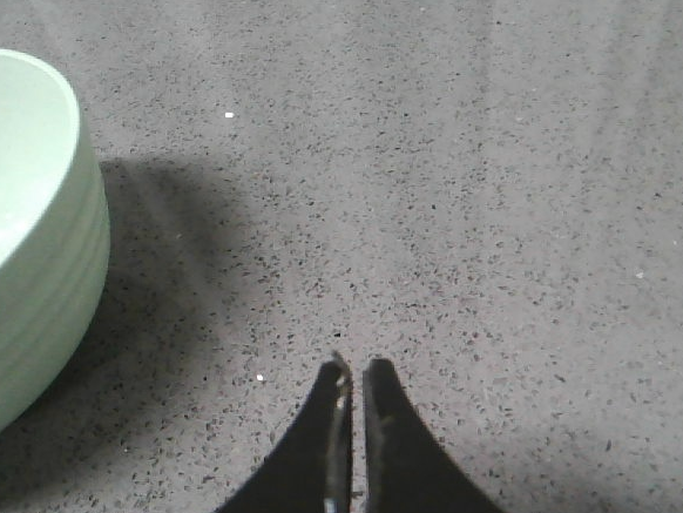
For point <263, 344> versus point <27, 31>, the deeper object is point <27, 31>.
Seen from the camera, point <385, 258> lies at a depth of 272 mm.
From point <385, 258> to point <616, 24> it is 240 mm.
